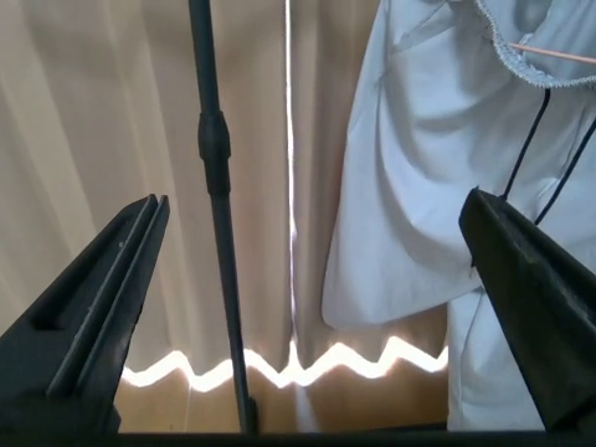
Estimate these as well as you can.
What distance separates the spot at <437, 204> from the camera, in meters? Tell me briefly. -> The spot at <437, 204> sits 0.543 meters from the camera.
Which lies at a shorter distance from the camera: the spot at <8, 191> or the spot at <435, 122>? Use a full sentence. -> Of the spot at <435, 122> and the spot at <8, 191>, the one nearer the lens is the spot at <435, 122>.
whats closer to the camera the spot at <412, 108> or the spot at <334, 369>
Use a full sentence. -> From the camera's viewpoint, the closer of the spot at <412, 108> and the spot at <334, 369> is the spot at <412, 108>.
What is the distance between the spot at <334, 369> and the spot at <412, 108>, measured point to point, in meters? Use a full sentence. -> The actual distance between the spot at <334, 369> and the spot at <412, 108> is close to 0.738 meters.
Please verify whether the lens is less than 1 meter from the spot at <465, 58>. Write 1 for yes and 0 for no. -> 1
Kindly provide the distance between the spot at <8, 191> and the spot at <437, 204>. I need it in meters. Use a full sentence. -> Going straight from the spot at <8, 191> to the spot at <437, 204> covers 0.706 meters.
